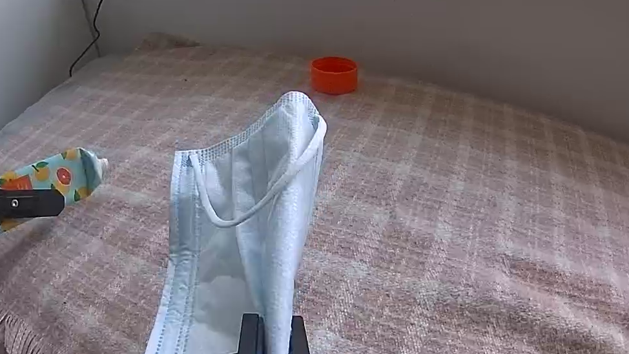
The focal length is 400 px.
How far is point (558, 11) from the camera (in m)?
0.257
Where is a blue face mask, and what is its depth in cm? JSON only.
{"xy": [245, 193], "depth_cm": 15.1}
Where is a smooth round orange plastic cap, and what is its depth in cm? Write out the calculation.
Position in the image: (334, 76)
Edges: (310, 75), (357, 75)
Apparent span = 357 - 310 = 47 px
Real span ≈ 4.5 cm
Depth = focal length × real span / apparent span = 400 × 4.5 / 47 = 38.3 cm
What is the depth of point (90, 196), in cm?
28.7
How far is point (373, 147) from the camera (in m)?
0.298
